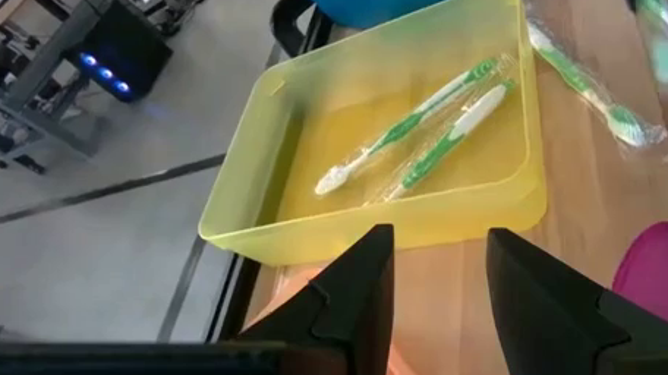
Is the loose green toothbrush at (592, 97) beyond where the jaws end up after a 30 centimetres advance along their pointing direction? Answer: no
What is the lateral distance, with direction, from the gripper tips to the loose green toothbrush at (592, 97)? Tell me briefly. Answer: Best guess: 12.1 centimetres right.
